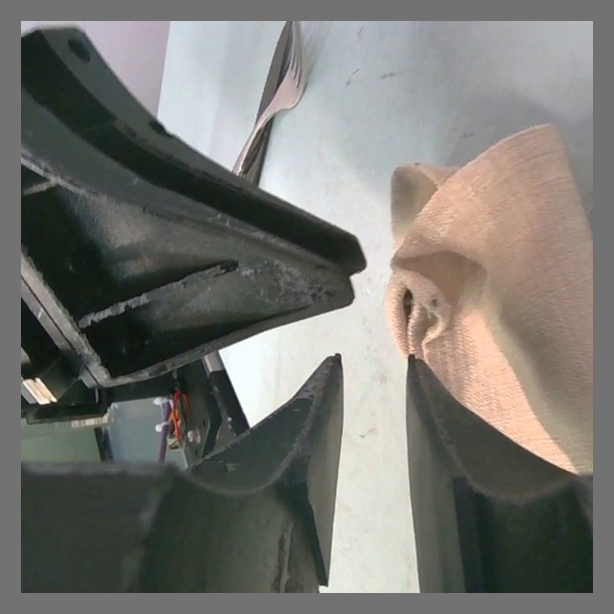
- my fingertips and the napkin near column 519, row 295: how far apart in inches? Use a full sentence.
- The distance separating the napkin near column 519, row 295 from the fingertips is 1.8 inches.
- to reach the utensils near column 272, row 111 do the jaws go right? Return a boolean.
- False
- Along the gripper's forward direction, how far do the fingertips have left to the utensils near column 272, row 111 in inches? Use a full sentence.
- Projected onto the approach axis, the distance from the fingertips to the utensils near column 272, row 111 comes to 8.1 inches.
